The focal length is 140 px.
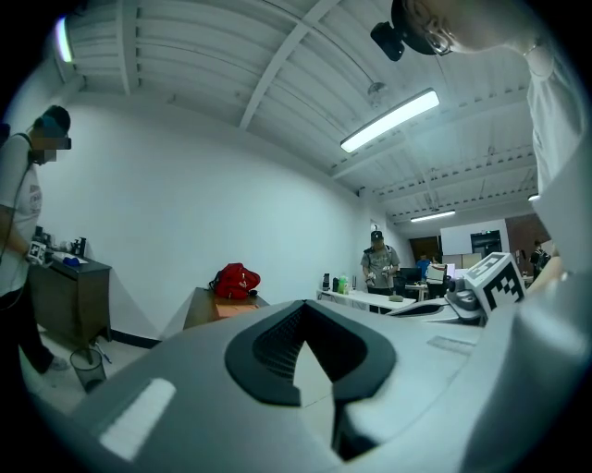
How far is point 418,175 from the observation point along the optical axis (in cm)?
205.4

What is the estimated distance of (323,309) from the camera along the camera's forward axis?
9.4 centimetres

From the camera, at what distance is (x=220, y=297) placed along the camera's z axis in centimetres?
101.2

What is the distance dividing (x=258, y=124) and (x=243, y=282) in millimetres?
1998

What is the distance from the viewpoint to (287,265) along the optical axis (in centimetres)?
168.6

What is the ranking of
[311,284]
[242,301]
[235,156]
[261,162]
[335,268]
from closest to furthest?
[242,301] < [235,156] < [261,162] < [311,284] < [335,268]

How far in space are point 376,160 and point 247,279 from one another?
2.564m

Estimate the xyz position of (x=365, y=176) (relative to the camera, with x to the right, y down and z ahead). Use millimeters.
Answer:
(1335, -1159, 2484)

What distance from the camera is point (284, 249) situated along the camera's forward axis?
5.542ft

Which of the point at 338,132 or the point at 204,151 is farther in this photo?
the point at 338,132

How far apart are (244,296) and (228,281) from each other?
0.193m

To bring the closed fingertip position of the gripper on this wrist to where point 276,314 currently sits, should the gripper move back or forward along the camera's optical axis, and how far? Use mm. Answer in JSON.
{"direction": "back", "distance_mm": 24}

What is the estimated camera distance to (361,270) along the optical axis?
2469 mm

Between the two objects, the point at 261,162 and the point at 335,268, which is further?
the point at 335,268

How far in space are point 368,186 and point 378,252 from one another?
1.684 metres

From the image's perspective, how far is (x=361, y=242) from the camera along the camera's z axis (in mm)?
2605

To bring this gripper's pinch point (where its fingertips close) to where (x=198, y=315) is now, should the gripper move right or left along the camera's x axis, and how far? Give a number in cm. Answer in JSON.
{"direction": "left", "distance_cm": 54.7}

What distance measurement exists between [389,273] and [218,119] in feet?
9.995

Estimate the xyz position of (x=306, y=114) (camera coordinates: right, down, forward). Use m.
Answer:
(0.106, -1.518, 1.417)

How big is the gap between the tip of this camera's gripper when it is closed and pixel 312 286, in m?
1.879

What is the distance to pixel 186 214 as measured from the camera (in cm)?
111.7

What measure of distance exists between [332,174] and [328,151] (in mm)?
459

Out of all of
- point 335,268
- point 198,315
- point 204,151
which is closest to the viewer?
point 198,315

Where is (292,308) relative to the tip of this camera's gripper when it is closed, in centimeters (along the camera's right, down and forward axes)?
(-1.2, 0.1, -1.3)

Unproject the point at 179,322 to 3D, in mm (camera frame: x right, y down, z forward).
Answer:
(-987, 733, 843)

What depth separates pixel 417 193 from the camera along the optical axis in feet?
7.665

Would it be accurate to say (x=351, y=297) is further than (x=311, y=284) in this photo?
No
